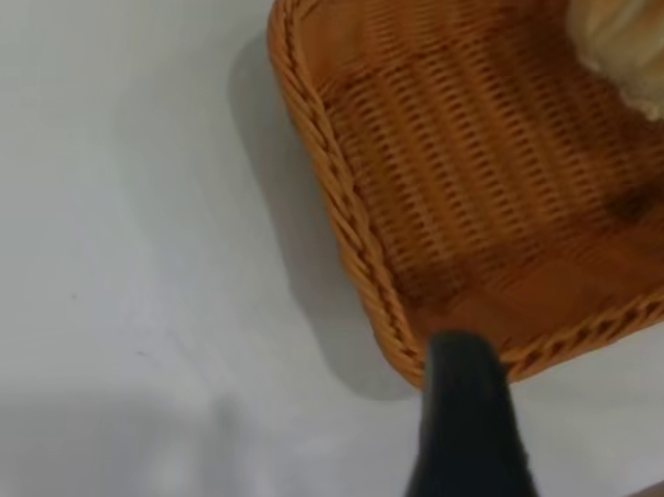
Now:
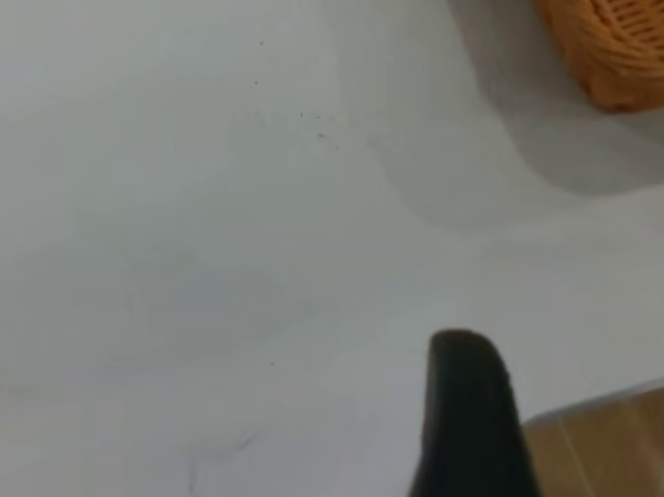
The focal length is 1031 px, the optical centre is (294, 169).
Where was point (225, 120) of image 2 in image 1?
[42, 339]
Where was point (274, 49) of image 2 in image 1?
[90, 253]
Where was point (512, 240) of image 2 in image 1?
[313, 452]
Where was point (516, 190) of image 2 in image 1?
[318, 398]
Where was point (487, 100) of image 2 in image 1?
[296, 302]
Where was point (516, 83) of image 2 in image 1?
[323, 283]
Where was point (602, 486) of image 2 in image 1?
hidden
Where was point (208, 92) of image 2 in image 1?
[23, 306]
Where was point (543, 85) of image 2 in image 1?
[347, 283]
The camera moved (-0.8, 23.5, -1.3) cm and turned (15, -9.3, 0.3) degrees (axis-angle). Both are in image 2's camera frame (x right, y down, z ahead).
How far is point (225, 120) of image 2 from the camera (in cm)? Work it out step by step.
Match in image 1: (42, 339)
Lens distortion: small
With the camera's turn undone = (42, 339) rotated by (-15, 9.3, -0.3) degrees = (203, 628)
Shift in y = 628 − 120 = 508 px
Pixels from centre = 628 − 169 = 459 px
Depth = (focal length × move down − pixels from centre × move ahead) ÷ shift = (1031 × 23.5 − 459 × (-1.3)) ÷ 508 = (24228.5 − (-596.7)) ÷ 508 = 24825.2 ÷ 508 = 48.9 cm
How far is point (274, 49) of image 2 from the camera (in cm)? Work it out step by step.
Match in image 1: (90, 253)
Lens distortion: small
With the camera's turn undone = (90, 253) rotated by (-15, 9.3, -0.3) degrees = (255, 534)
Shift in y = 534 − 49 = 485 px
Pixels from centre = 534 − 169 = 365 px
Depth = (focal length × move down − pixels from centre × move ahead) ÷ shift = (1031 × 23.5 − 365 × (-1.3)) ÷ 485 = (24228.5 − (-474.5)) ÷ 485 = 24703 ÷ 485 = 50.9 cm
